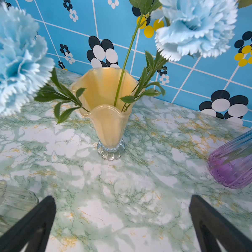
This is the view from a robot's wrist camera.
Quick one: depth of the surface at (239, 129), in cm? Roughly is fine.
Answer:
The camera is 56 centimetres from the surface at (239, 129).
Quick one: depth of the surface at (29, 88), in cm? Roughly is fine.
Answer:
The camera is 8 centimetres from the surface at (29, 88).
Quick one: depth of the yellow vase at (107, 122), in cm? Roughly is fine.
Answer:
The camera is 28 centimetres from the yellow vase at (107, 122).
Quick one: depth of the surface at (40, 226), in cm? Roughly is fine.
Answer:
The camera is 8 centimetres from the surface at (40, 226).
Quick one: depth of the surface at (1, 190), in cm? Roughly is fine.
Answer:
The camera is 24 centimetres from the surface at (1, 190).
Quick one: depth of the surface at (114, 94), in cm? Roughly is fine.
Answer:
The camera is 36 centimetres from the surface at (114, 94).
